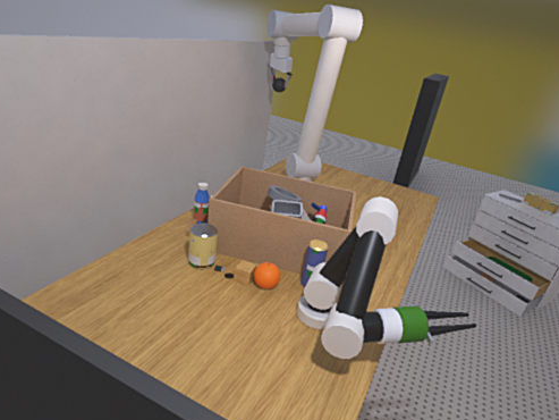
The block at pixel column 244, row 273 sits 107.0 centimetres from the camera.
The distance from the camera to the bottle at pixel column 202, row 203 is 130.1 centimetres.
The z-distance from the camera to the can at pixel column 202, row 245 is 108.1 centimetres.
